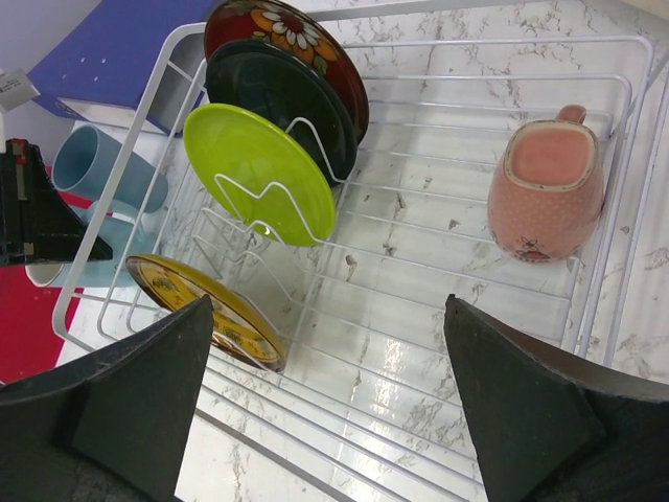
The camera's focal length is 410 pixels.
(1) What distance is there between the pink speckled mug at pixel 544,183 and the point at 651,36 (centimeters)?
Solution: Approx. 20.8 cm
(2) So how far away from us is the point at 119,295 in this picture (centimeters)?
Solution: Approx. 49.8 cm
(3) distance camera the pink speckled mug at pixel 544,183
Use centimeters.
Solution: Approx. 21.0 cm
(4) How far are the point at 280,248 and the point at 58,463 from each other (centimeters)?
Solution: Approx. 34.4 cm
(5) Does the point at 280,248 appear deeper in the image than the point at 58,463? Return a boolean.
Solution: True
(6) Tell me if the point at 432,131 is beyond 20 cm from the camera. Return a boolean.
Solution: True
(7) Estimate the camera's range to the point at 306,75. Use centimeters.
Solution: Approx. 29.9 cm
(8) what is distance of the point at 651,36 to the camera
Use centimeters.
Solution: Approx. 30.6 cm
